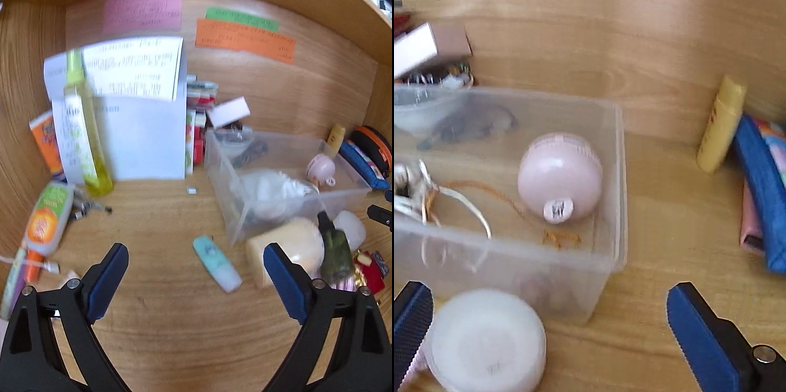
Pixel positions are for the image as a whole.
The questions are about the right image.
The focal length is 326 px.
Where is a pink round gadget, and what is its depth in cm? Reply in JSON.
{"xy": [558, 178], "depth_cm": 21.6}
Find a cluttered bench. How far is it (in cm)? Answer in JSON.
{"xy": [658, 325], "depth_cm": 19.3}
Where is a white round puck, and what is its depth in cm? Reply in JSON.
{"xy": [484, 349], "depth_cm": 14.9}
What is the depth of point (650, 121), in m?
0.348
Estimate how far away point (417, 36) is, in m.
0.269
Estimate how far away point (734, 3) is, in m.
0.237
